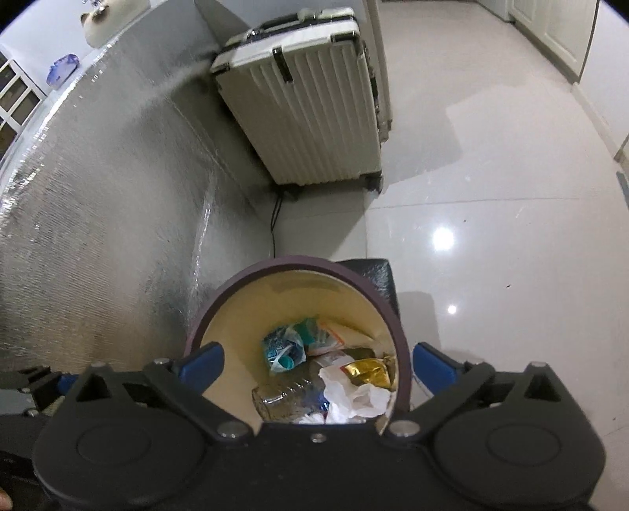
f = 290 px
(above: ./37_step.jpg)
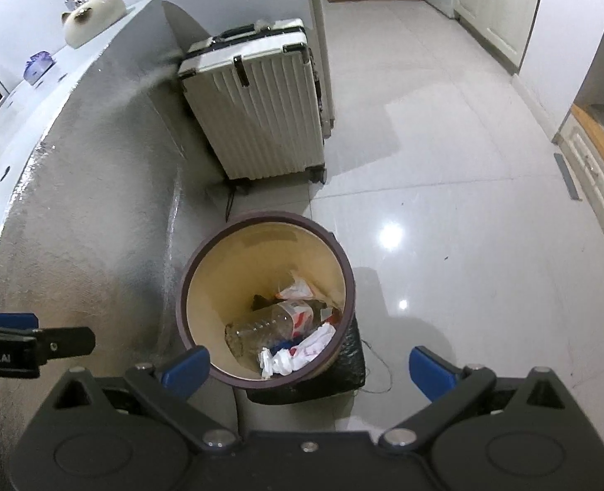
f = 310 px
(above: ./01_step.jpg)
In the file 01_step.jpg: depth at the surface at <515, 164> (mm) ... 1011
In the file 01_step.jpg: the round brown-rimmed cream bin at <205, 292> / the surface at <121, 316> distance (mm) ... 148
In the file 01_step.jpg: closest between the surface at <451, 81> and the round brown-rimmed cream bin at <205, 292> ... round brown-rimmed cream bin at <205, 292>
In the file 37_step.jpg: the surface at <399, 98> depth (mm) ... 1036
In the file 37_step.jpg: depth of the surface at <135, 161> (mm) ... 361
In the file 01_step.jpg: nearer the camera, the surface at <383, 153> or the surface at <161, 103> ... surface at <161, 103>
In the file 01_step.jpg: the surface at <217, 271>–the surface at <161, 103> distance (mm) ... 454
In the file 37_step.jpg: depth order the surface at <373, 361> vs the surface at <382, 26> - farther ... surface at <382, 26>
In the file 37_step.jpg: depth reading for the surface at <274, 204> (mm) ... 937
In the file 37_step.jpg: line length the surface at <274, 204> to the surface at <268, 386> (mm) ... 669
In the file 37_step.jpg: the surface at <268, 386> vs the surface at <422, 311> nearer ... surface at <268, 386>
